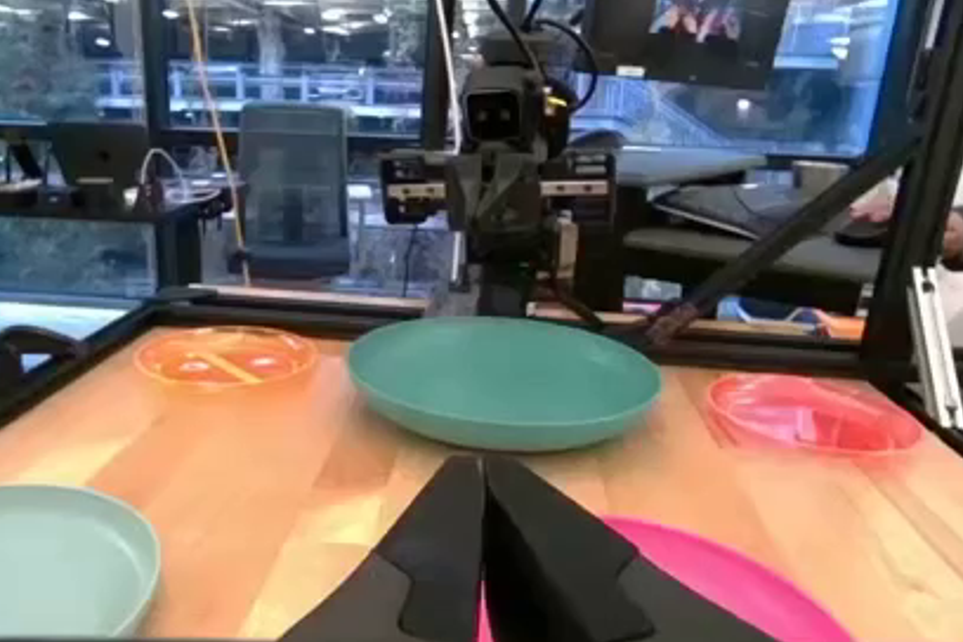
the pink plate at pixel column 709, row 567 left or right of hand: right
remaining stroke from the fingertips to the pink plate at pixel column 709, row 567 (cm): 26
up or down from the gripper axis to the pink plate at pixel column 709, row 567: down
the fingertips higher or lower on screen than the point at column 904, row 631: higher
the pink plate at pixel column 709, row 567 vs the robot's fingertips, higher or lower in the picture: lower
